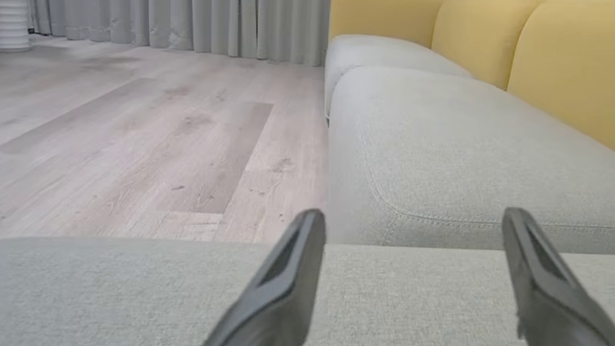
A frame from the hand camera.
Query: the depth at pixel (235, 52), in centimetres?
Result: About 355 centimetres
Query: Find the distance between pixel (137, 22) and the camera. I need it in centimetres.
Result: About 350 centimetres
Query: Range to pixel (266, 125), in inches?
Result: About 77 inches
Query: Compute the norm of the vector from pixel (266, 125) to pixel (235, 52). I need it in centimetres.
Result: About 177 centimetres
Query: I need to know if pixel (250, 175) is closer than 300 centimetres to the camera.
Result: Yes
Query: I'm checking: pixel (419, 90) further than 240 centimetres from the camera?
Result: No
